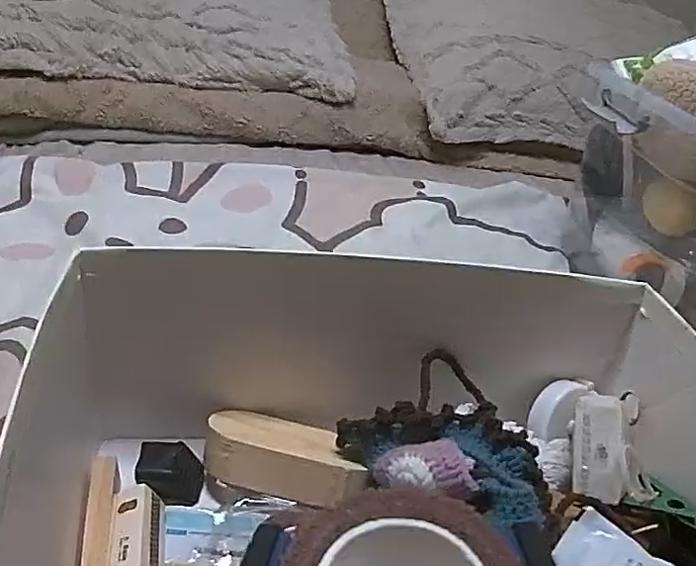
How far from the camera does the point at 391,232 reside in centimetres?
56.5

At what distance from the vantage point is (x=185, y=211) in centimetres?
52.4

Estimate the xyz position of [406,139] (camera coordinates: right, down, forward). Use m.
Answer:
(0.073, -0.187, 0.770)

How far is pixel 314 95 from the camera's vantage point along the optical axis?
0.73 metres

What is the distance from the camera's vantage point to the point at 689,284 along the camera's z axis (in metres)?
0.49

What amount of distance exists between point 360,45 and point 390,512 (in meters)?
0.91

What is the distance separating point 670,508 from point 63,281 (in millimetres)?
306

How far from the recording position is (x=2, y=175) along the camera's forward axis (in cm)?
51.7

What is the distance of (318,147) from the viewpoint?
0.76 meters

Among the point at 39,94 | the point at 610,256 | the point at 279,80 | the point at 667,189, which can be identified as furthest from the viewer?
the point at 279,80

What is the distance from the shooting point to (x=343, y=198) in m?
0.60

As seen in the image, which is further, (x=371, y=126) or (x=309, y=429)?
(x=371, y=126)

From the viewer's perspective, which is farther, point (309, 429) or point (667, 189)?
point (667, 189)

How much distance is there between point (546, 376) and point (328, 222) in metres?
0.28

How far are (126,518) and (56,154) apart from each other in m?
0.51

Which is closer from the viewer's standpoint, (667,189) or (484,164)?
(667,189)

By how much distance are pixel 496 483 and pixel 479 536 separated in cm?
13.2

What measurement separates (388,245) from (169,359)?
0.945 feet

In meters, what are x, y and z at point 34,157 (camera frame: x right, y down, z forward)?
(-0.308, -0.133, 0.535)

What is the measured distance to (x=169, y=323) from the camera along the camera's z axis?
0.28 metres

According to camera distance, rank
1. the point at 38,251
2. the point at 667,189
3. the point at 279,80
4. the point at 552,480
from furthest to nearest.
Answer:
the point at 279,80 → the point at 667,189 → the point at 38,251 → the point at 552,480

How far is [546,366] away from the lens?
1.109ft

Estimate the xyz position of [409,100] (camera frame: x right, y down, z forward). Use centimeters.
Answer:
(7.9, -24.7, 78.8)
